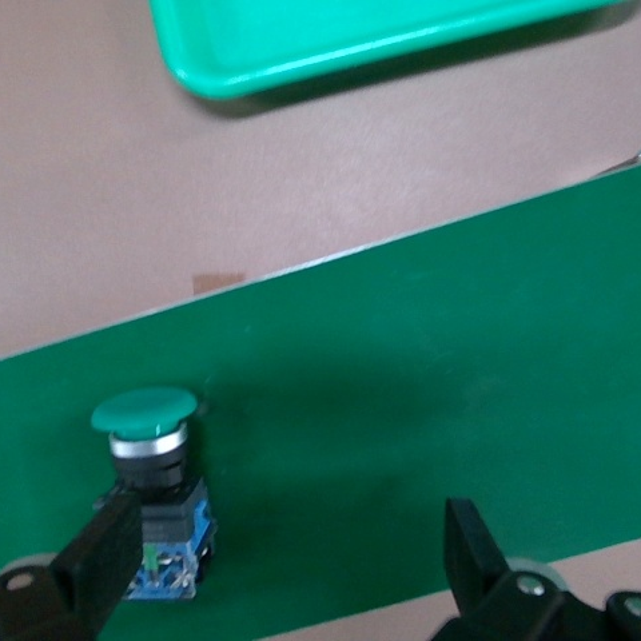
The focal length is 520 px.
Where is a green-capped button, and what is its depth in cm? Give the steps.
Pixel: (148, 413)
Edges: (92, 413), (190, 413)
Apparent size = 190 − 92 = 98 px
Real size ≈ 3.9 cm
Distance = focal length × real size / apparent size = 520 × 3.9 / 98 = 20.7 cm
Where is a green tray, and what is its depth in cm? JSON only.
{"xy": [226, 47], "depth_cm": 26.9}
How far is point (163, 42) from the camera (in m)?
0.25
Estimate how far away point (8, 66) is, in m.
0.28
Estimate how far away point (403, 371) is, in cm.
21.0
